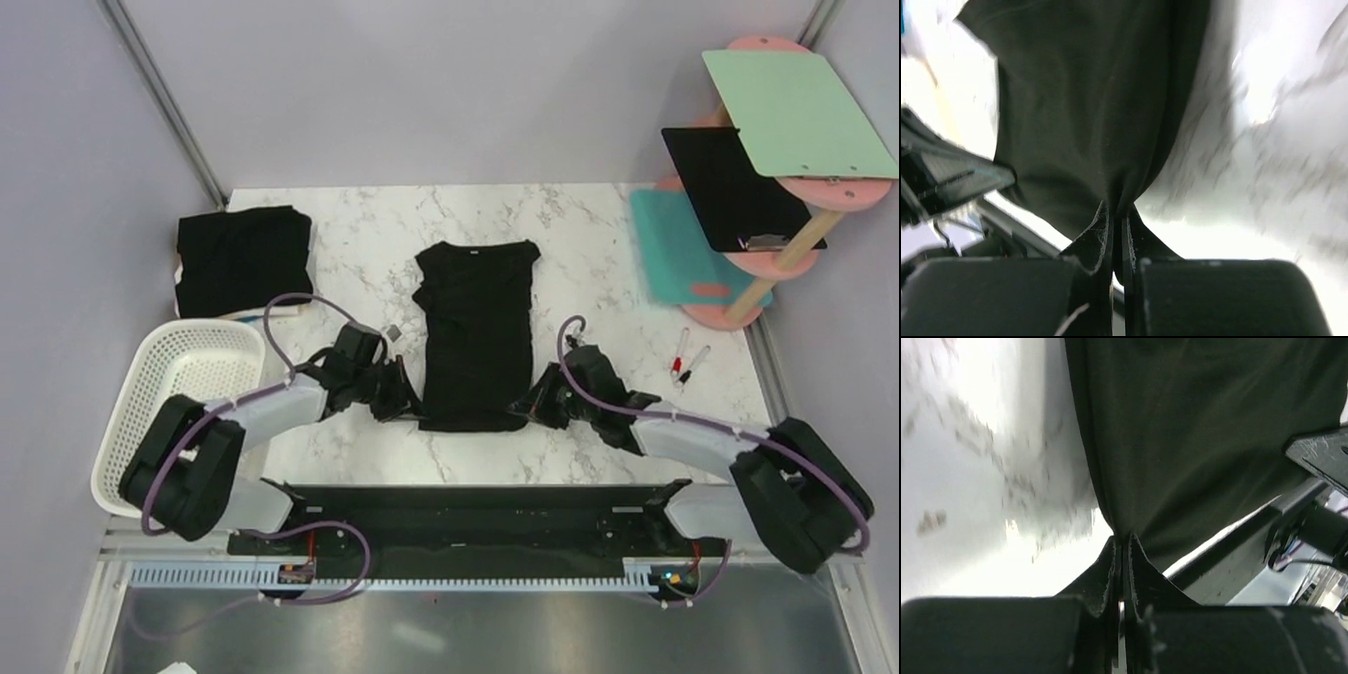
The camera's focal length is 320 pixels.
[INFO] extra depth of the cloth seen at (1210, 419) over the spot at (1091, 453): 0.040 m.
[INFO] deeper of the spot at (1180, 464) and the spot at (1005, 454): The spot at (1180, 464).
[INFO] nearer item, the spot at (1333, 496) vs the spot at (1034, 387): The spot at (1034, 387).
[INFO] measured depth of the spot at (963, 496): 0.119 m.
